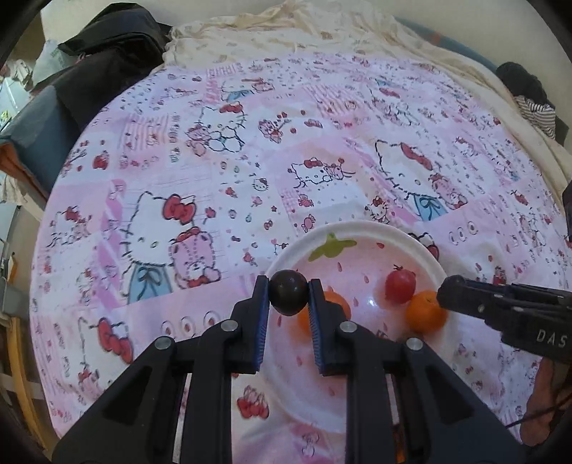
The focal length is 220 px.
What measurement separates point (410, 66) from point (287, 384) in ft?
3.05

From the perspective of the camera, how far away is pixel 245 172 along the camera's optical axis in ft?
0.83

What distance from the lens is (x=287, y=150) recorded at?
27.9 centimetres

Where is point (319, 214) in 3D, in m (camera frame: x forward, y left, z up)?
(0.220, -0.032, 0.015)

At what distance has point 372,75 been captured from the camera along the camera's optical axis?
1.398 feet

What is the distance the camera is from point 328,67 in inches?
17.53

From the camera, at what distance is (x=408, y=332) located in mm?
175

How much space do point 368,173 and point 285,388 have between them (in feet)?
0.80

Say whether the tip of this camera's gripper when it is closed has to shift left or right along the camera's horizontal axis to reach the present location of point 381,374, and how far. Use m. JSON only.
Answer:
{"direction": "right", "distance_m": 0.029}

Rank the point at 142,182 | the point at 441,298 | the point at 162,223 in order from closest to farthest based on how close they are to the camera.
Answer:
the point at 441,298 → the point at 162,223 → the point at 142,182

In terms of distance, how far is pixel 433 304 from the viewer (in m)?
0.16

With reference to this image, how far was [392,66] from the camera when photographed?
1.716 ft

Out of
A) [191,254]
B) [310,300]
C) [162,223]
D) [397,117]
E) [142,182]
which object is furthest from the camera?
[397,117]

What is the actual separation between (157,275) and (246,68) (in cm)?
55.9

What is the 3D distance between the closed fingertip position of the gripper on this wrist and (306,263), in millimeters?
73

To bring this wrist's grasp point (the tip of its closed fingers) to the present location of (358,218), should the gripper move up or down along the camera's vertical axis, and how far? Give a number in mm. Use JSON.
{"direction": "up", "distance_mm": 46}

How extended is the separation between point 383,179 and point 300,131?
13.7cm

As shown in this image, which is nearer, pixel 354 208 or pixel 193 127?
pixel 354 208

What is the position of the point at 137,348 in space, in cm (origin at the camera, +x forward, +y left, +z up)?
(14.0, 13.4, -10.6)

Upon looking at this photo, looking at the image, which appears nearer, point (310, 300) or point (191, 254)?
point (310, 300)

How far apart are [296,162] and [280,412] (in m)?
0.27

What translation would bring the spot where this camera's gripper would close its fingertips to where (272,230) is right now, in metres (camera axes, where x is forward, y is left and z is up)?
(0.082, 0.015, 0.034)

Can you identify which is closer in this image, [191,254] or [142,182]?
[191,254]

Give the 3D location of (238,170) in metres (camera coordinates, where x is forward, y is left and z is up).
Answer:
(0.254, 0.059, 0.070)

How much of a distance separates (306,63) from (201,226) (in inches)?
20.83

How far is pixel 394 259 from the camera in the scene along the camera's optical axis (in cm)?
20.8

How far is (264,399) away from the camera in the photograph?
0.453 ft
